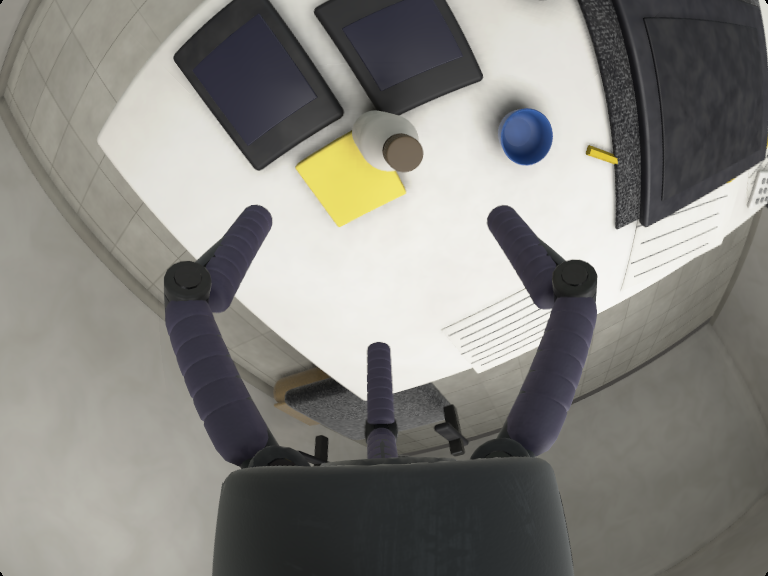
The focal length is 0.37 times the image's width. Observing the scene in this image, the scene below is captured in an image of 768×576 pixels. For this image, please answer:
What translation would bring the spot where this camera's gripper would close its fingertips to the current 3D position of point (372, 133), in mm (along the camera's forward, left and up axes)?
(69, 7, 110)

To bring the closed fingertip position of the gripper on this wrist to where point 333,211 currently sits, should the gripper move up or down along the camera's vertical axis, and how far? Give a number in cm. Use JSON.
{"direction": "up", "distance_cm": 8.8}

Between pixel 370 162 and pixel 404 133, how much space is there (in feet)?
0.13

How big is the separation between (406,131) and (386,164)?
3.1 centimetres

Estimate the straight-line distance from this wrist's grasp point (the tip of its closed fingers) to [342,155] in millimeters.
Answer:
229

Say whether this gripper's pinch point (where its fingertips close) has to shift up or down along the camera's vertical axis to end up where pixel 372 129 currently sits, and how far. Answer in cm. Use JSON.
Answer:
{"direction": "up", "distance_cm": 11.4}

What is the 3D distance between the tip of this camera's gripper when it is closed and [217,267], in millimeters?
73

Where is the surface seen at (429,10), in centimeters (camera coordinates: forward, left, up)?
(19.3, -4.6, 28.3)

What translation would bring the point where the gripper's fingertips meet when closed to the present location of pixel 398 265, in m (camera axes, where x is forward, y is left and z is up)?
(0.305, -0.024, 0.026)

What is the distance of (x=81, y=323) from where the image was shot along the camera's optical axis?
89.1cm

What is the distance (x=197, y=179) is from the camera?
0.32m

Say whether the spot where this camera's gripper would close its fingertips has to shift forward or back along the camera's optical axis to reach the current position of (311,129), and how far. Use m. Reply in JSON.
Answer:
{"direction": "forward", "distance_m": 0.150}

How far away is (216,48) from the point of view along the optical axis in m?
0.20

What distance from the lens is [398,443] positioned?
10.460 ft

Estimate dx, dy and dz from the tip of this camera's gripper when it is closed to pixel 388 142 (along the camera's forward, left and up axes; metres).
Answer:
(0.046, -0.005, 0.089)

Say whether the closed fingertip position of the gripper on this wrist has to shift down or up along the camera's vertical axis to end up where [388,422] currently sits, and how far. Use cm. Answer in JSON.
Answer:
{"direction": "down", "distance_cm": 7.5}

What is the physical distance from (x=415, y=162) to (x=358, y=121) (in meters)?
0.12

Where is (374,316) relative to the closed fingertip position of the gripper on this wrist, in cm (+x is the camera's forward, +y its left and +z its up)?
(37.8, 1.5, -5.9)

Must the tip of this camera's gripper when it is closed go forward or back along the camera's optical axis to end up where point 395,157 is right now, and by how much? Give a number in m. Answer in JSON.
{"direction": "forward", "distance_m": 0.048}

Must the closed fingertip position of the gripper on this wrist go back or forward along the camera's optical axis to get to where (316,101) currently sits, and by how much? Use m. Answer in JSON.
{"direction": "forward", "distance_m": 0.128}
